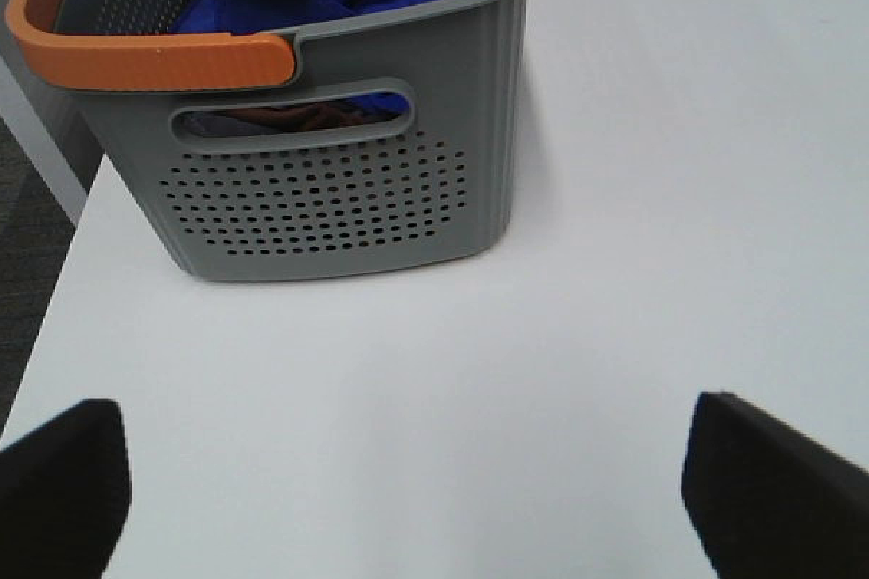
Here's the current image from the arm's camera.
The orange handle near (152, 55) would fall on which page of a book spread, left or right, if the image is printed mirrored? right
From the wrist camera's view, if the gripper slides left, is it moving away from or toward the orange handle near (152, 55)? toward
